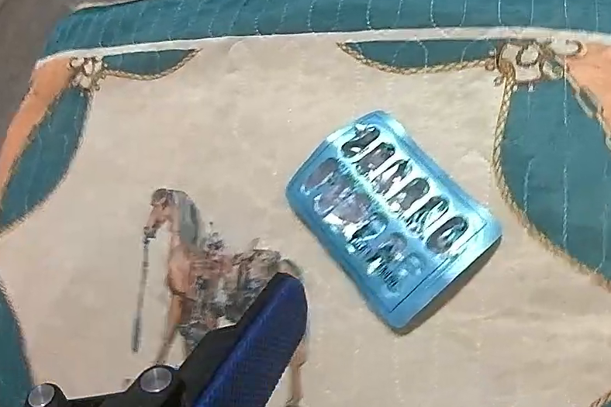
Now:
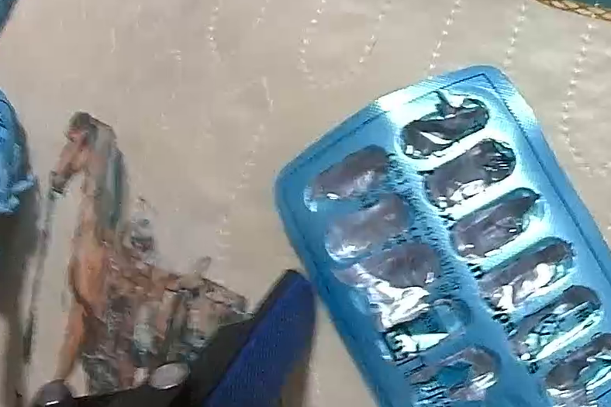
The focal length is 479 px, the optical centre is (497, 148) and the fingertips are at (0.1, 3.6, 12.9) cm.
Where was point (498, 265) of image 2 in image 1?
[395, 195]
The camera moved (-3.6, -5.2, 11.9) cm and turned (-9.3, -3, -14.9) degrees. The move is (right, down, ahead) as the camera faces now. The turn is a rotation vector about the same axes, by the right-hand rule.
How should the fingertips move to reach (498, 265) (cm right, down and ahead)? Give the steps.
In image 1: (395, 195)
Lens distortion: small
Corrected for the turn = (395, 195) rotated by (9.3, 3, 14.9) degrees = (422, 93)
Shift in y = 93 - 265 = -172 px
Pixels from centre = 93 - 148 = -55 px
Depth = (focal length × move down - pixels from centre × move ahead) / shift = (479 × (-5.2) - (-55) × 11.9) / (-172) = (-2490.8 - (-654.5)) / (-172) = -1836.3 / (-172) = 10.7 cm
Right of the camera = (x - centre x) × depth / focal length = (498 - 497) × 10.7 / 479 = 0.0 cm
Down from the camera = (y - centre y) × depth / focal length = (265 - 148) × 10.7 / 479 = 2.6 cm
Offset = (right, down, depth) - fingertips = (0.0, 2.6, 10.7) - (0.1, 3.6, 12.9) = (-0.1, -1.0, -2.2) cm
Is that point where the fingertips would close? maybe
